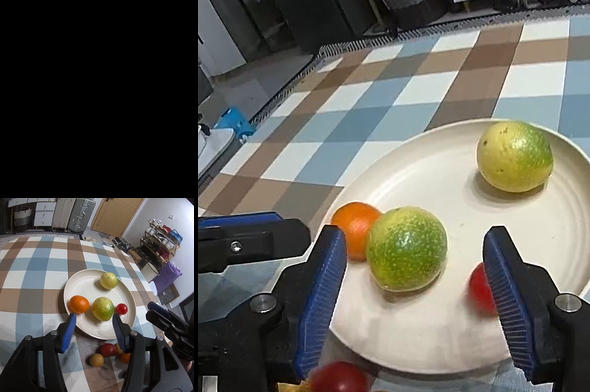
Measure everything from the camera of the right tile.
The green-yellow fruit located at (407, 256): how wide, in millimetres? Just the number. 48
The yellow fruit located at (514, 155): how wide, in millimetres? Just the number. 51
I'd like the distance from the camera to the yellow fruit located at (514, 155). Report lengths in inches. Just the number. 8.6
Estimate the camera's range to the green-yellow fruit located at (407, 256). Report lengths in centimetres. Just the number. 18.9
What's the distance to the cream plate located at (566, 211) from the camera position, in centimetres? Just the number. 21.5
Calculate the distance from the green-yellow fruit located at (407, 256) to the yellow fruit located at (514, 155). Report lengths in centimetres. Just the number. 9.1
